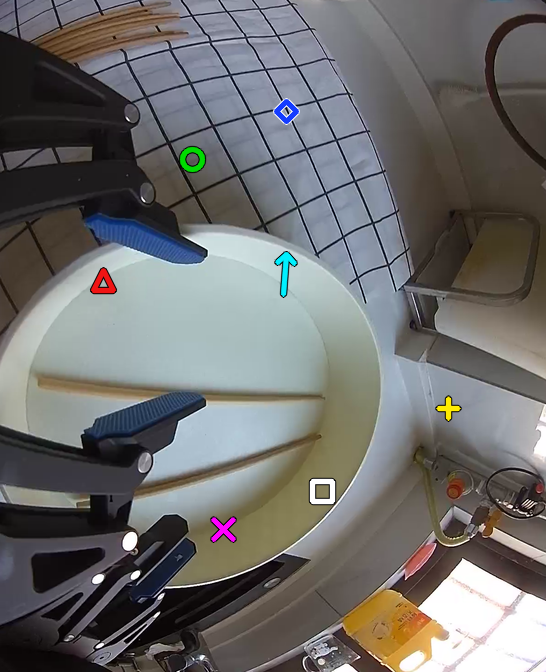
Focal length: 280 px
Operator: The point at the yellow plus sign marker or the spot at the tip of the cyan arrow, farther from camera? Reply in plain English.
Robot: The point at the yellow plus sign marker sits farther back.
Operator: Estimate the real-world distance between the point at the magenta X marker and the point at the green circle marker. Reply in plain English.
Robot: Around 33.8 centimetres, point to point.
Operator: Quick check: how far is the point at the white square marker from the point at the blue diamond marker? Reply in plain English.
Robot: That's roughly 36.3 centimetres.
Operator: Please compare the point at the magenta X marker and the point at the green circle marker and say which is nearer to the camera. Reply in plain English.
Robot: Looks like the point at the green circle marker.
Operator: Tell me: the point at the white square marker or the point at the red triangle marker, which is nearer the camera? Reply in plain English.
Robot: The point at the red triangle marker is closest.
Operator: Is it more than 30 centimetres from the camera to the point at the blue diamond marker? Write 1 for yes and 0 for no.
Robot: 0
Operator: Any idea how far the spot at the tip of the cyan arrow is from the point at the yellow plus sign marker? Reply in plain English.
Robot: approx 36.8 centimetres
